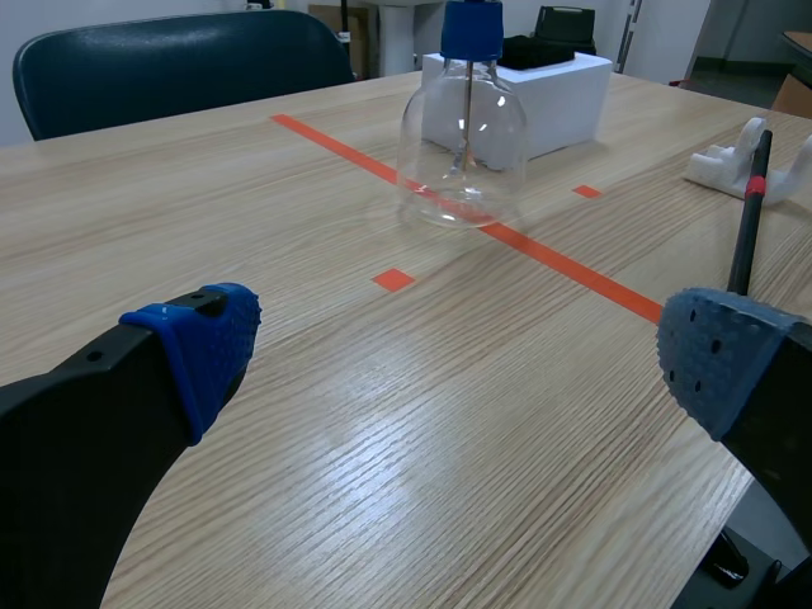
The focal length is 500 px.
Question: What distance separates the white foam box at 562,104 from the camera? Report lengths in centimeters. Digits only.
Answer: 46.9

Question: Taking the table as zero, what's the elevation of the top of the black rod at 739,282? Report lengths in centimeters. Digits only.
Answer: 4.1

